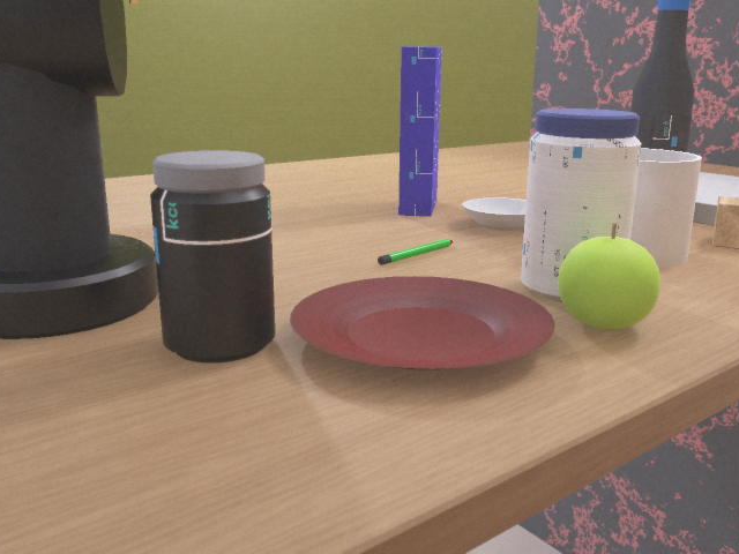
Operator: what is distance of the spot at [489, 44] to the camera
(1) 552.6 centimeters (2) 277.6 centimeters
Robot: (2) 277.6 centimeters
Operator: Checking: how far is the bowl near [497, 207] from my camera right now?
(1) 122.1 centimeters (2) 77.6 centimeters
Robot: (2) 77.6 centimeters
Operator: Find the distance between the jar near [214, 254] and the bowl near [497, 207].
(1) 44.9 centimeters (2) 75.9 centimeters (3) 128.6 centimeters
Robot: (1) 44.9 centimeters
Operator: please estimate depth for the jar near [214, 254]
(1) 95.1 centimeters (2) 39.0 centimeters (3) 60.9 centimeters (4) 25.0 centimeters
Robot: (2) 39.0 centimeters
